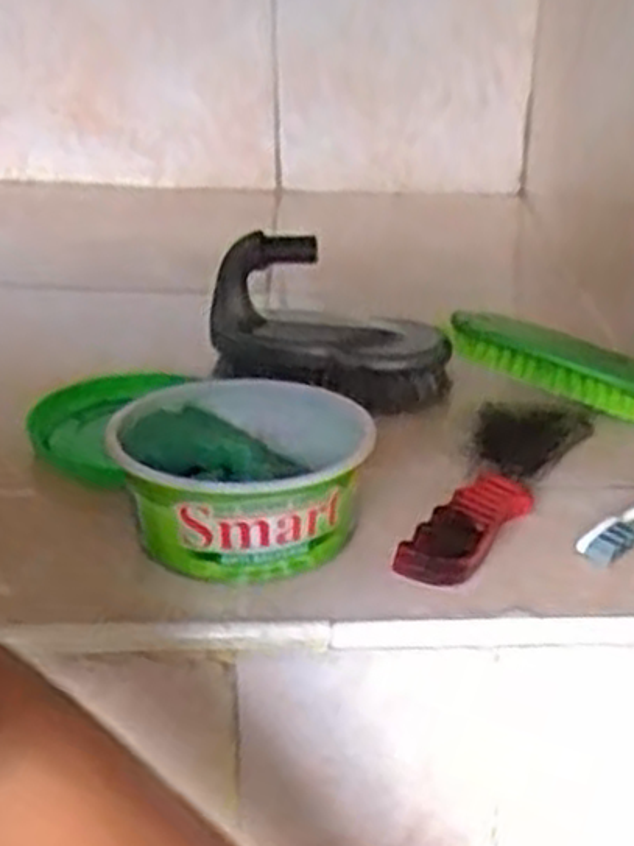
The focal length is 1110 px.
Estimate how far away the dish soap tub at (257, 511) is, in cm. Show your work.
Opposite edges: (105, 444), (376, 444)
Real size across the line of sight: about 11.9 cm
Apparent size = 376 - 105 = 271 px
Distance = focal length * real size / apparent size = 1110 * 11.9 / 271 = 48.7 cm
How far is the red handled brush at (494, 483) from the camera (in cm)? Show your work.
Opposite edges: (549, 404), (410, 581)
Real size across the line of sight: about 10.9 cm
Apparent size = sqrt((549 - 410)^2 + (581 - 404)^2) = 225 px
Distance = focal length * real size / apparent size = 1110 * 10.9 / 225 = 53.8 cm
